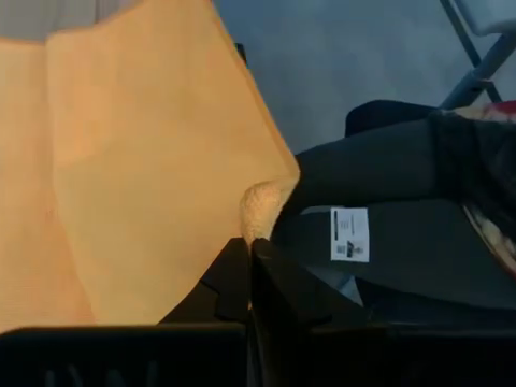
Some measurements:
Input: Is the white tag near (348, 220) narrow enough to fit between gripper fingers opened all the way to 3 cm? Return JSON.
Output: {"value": false}
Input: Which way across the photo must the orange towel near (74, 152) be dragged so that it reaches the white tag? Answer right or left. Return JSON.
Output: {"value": "right"}
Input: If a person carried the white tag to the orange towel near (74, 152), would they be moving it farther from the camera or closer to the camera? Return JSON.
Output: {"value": "closer"}
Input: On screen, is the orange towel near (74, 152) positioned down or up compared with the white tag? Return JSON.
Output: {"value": "up"}
